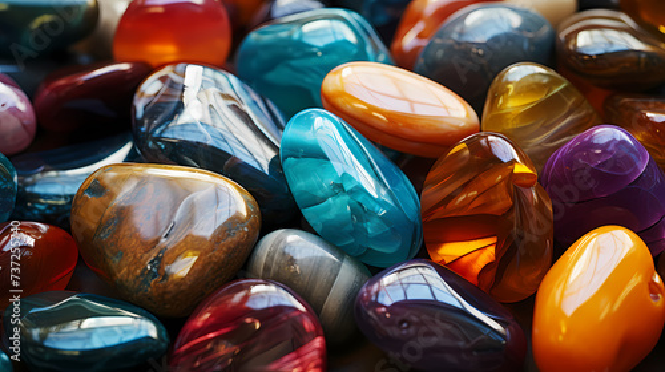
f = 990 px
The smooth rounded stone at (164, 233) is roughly 2.2 centimeters across.
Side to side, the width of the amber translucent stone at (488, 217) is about 2.0 centimeters.
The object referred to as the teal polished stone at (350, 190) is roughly 2.8 centimeters long.
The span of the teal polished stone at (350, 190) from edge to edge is 1.5 centimeters.
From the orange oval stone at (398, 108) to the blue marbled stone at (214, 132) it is 3.0 centimeters.
